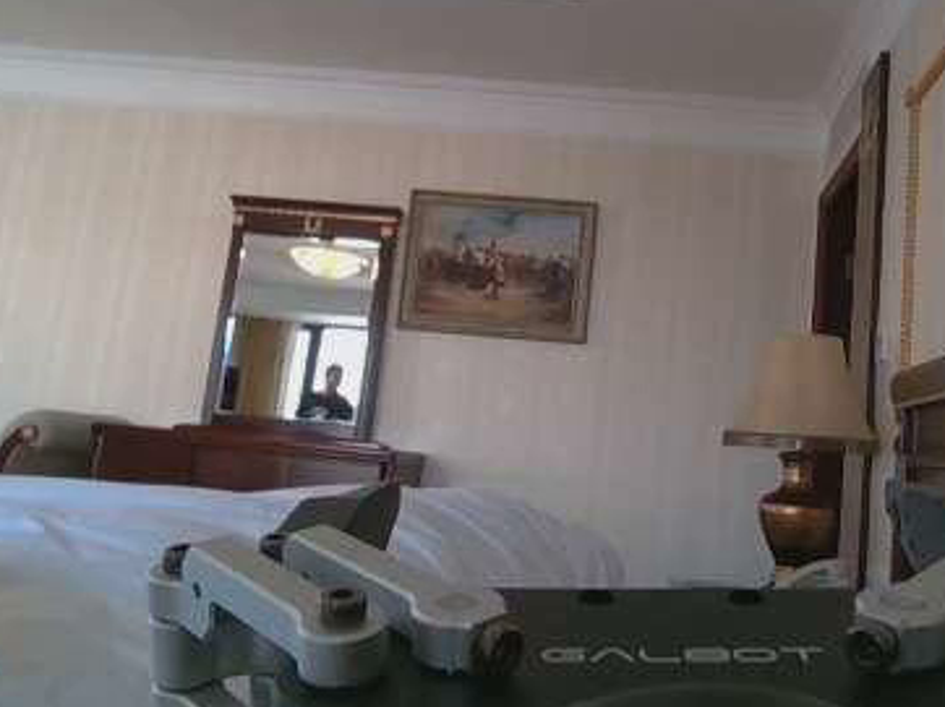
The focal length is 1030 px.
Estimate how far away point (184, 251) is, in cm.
438.0
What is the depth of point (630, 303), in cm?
425.1
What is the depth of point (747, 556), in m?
4.021
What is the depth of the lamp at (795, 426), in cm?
279.7
